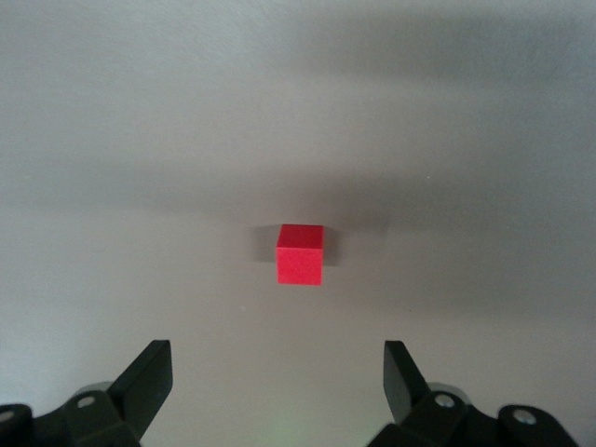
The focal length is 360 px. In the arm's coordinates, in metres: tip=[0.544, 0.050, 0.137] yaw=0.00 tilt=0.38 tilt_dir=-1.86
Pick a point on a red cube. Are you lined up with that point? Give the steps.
Red cube: at (299, 250)
Where the gripper would land: (302, 248)
Gap right in the image ≈ -0.002 m
Gap up in the image ≈ -0.001 m
Image right, in the arm's axes = (cos(yaw), sin(yaw)) = (cos(0.00), sin(0.00)) = (1.000, 0.000)
Image up, in the arm's axes = (-sin(yaw), cos(yaw)) = (0.000, 1.000)
Move = gap right * image right + gap up * image up = -0.002 * (1.000, 0.000) + (-0.001) * (0.000, 1.000) = (-0.002, -0.001) m
Goal = tip + move = (0.544, 0.050) + (-0.002, -0.001) = (0.542, 0.049) m
Length of the move = sqrt((-0.002)^2 + (-0.001)^2) = 0.002 m
Lined up (within 0.02 m)? 0.002 < 0.02, so yes
